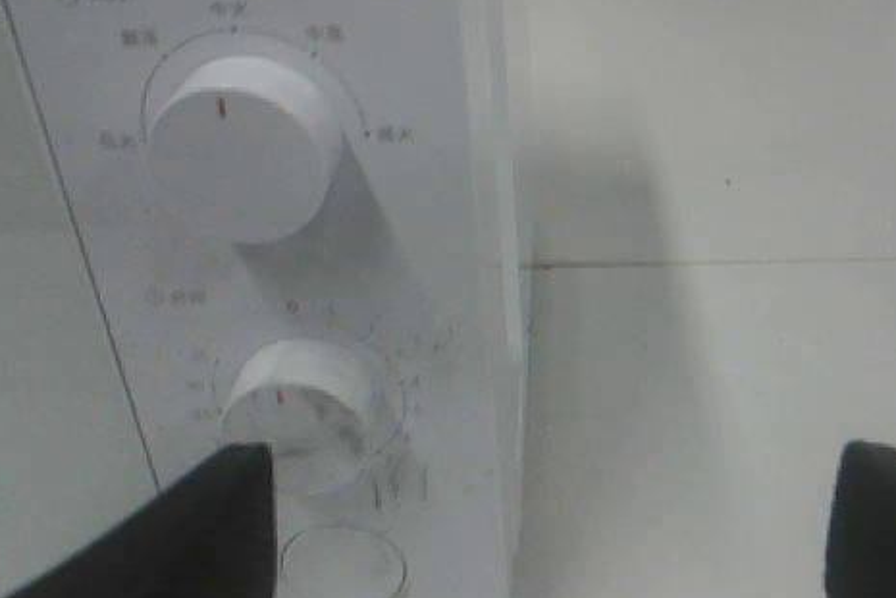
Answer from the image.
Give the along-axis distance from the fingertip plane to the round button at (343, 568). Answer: 130 mm
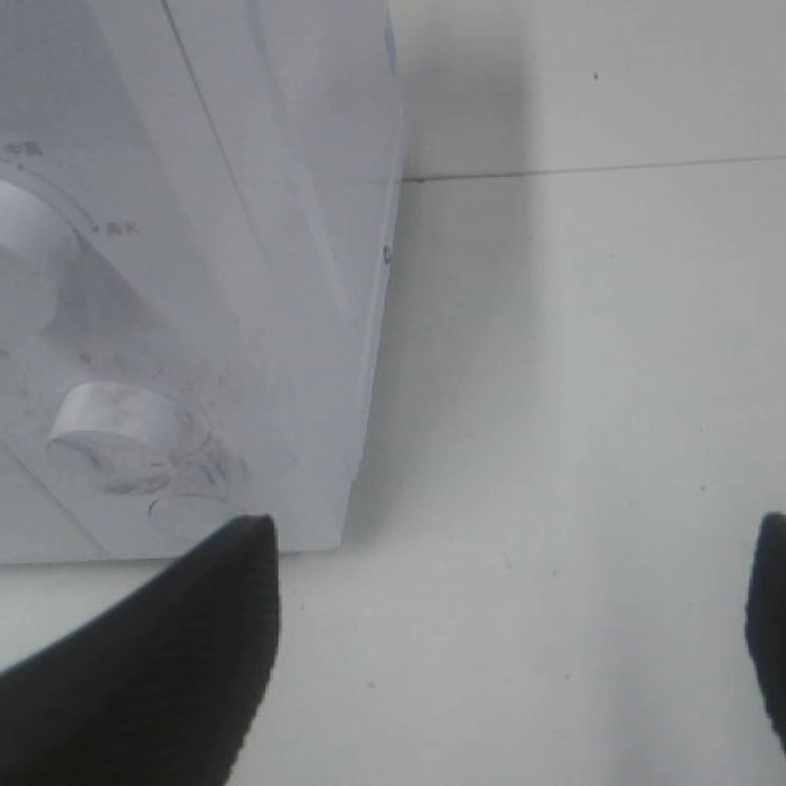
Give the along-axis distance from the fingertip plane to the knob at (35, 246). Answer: 84 mm
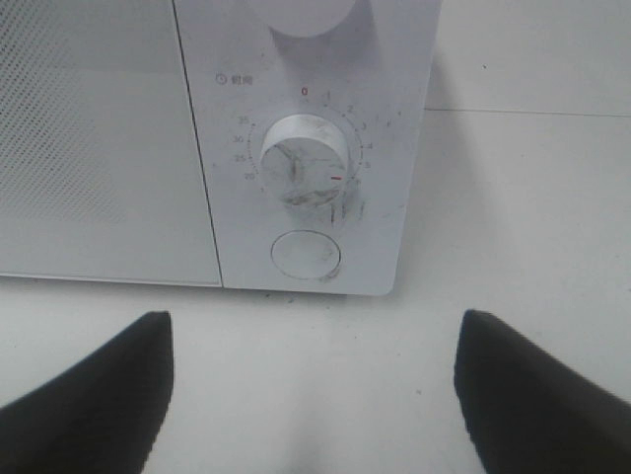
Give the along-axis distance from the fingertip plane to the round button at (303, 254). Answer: 128 mm
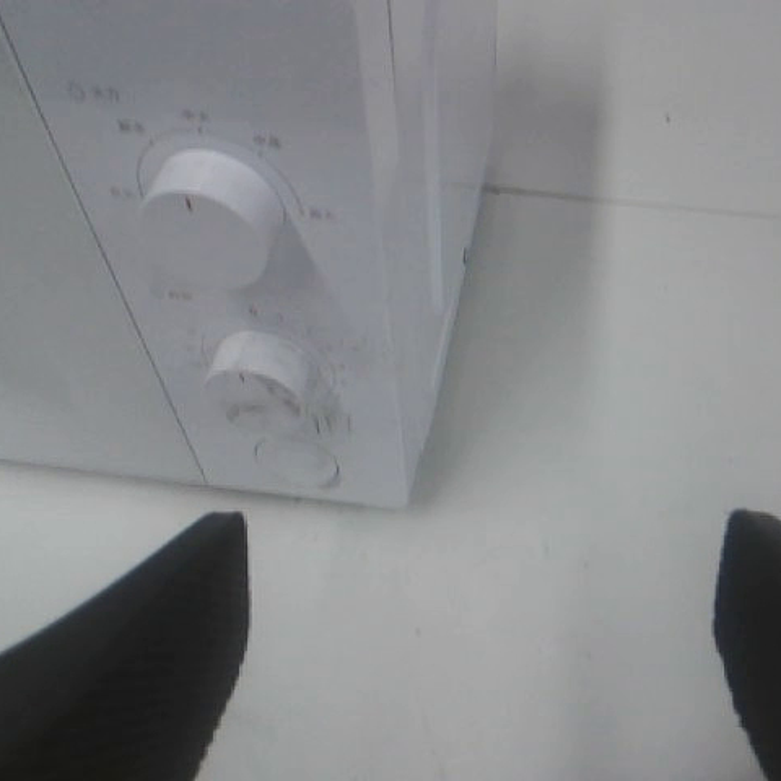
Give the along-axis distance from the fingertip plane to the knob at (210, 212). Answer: 125 mm
